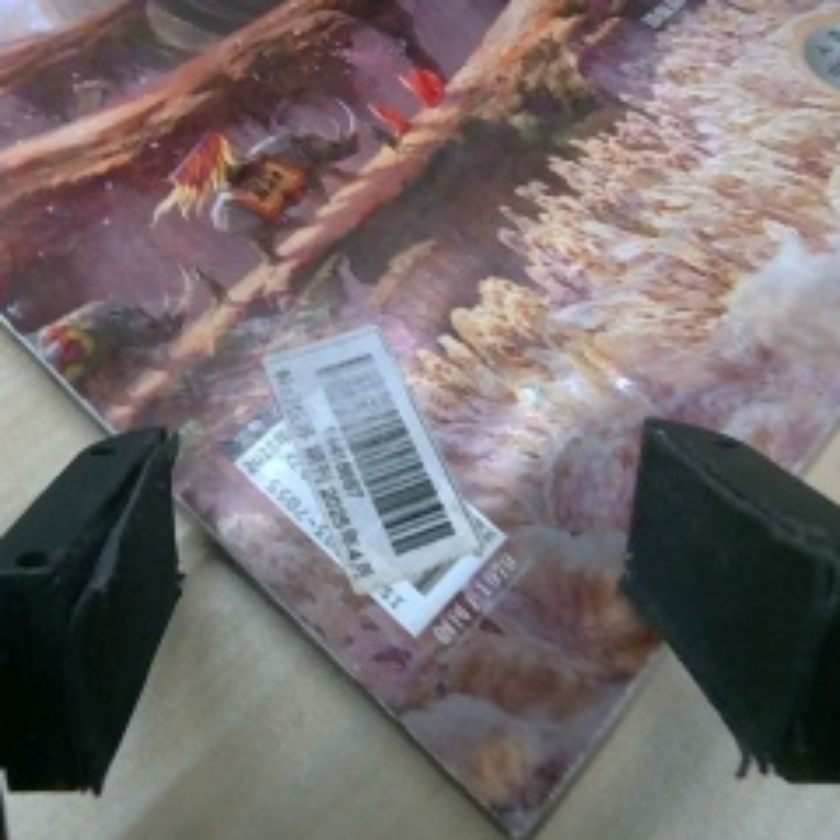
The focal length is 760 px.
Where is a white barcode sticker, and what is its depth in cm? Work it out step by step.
Position in the image: (379, 481)
Edges: (318, 344), (418, 571)
Apparent size = √((418 - 318)² + (571 - 344)²) = 248 px
Real size ≈ 3.9 cm
Depth = focal length × real size / apparent size = 760 × 3.9 / 248 = 12.0 cm
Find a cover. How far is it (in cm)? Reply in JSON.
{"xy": [631, 204], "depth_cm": 14.0}
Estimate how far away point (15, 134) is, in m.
0.142
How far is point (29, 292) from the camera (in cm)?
12.6
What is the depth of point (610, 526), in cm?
11.6
